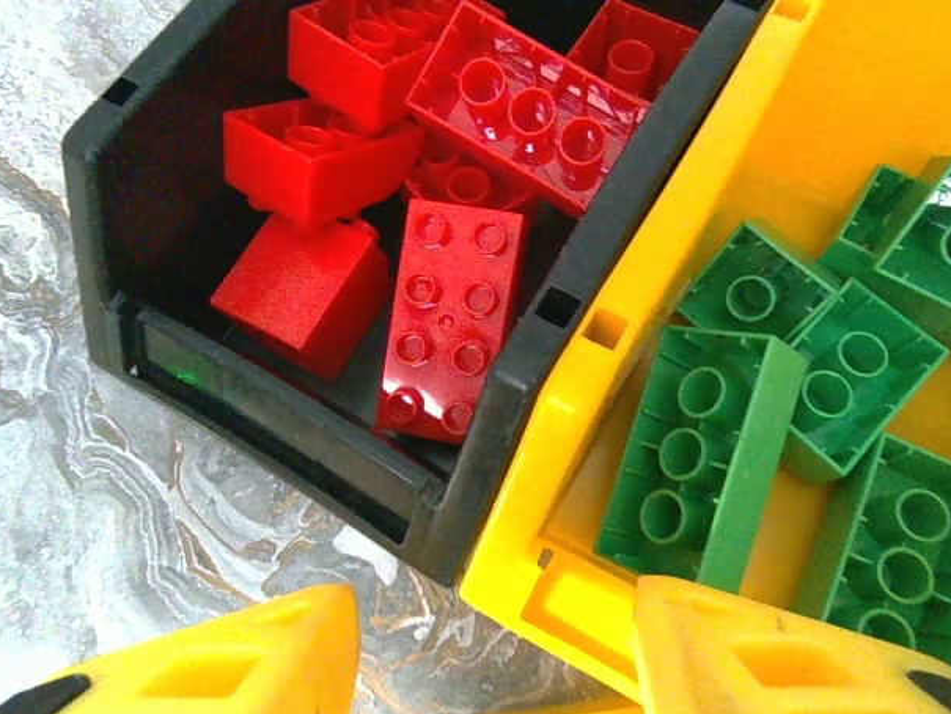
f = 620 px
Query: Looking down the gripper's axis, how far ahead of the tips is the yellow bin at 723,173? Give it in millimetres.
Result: Approximately 58 millimetres
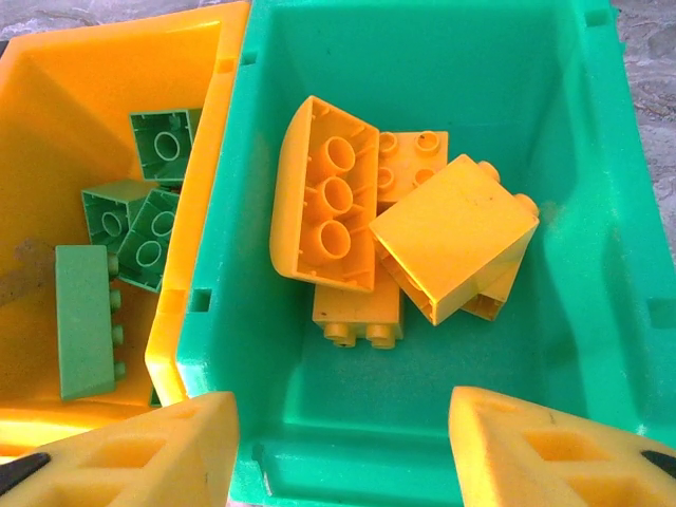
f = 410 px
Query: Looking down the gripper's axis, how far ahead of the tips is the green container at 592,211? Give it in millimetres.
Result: Approximately 37 millimetres
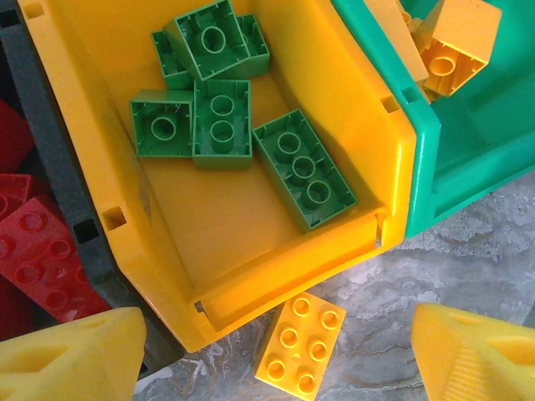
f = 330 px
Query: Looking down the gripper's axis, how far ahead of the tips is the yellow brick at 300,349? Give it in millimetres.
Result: Approximately 47 millimetres
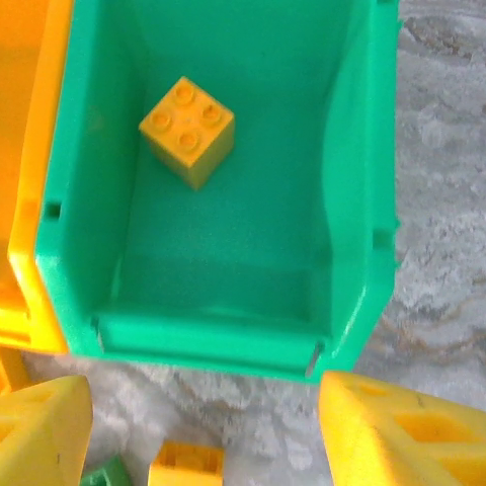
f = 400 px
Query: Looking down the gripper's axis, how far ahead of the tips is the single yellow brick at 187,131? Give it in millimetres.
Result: Approximately 112 millimetres
